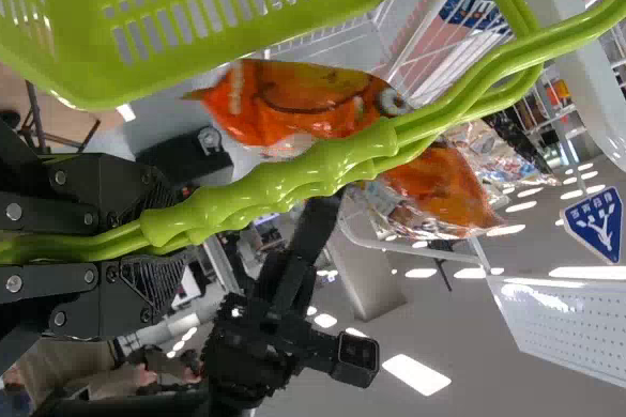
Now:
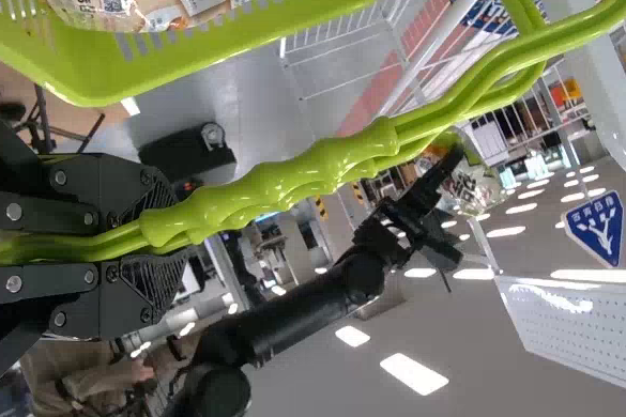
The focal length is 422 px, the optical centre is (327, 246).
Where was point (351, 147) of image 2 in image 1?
moved
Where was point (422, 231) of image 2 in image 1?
moved
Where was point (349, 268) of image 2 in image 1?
moved
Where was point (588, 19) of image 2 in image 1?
moved
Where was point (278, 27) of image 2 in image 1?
moved
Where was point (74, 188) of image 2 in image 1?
on the gripper
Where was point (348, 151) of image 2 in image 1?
moved
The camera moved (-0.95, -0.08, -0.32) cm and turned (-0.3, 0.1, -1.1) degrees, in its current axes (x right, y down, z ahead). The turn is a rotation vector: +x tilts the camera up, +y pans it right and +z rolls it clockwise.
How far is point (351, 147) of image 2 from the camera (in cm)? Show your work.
Same point in image 1: it moved, so can't triangulate
Estimated depth ≈ 16.4 cm
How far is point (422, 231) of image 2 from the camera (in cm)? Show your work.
Same point in image 1: it moved, so can't triangulate
Estimated depth ≈ 64.1 cm
